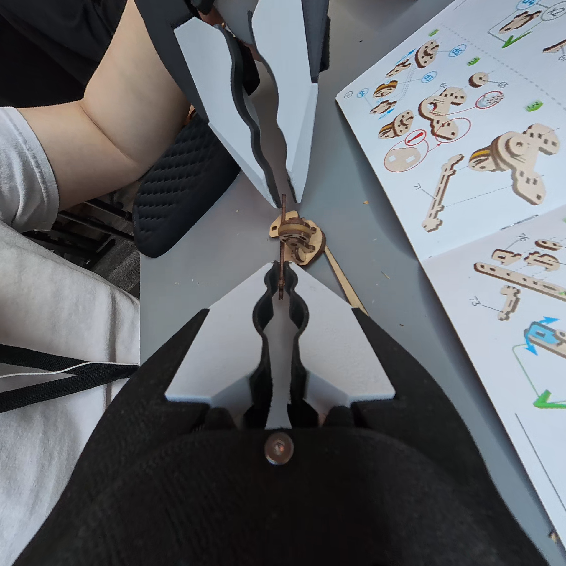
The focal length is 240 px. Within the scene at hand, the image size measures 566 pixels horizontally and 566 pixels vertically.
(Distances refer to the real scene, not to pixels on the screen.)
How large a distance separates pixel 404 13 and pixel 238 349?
25.5cm

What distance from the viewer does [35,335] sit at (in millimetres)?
223

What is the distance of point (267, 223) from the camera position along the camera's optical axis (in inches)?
7.71

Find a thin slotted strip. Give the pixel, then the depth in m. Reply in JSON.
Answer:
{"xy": [282, 245], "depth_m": 0.161}

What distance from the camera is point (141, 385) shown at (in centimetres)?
6.7

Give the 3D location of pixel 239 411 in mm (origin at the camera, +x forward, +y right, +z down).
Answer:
(73, -13, 39)

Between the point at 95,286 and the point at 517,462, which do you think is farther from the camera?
the point at 95,286

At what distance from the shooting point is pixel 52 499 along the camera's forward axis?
18.9 centimetres

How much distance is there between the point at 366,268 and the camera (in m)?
0.141

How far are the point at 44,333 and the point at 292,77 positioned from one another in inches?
11.81

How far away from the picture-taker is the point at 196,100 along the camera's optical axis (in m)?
0.135

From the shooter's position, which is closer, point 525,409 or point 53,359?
point 525,409

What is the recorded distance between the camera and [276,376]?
0.155m

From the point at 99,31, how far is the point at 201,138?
763 mm

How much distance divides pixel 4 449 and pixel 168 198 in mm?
248

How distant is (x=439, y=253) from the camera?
0.120m

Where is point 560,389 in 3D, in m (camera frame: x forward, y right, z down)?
(0.085, 0.100, 0.038)

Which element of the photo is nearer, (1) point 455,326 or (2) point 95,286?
(1) point 455,326
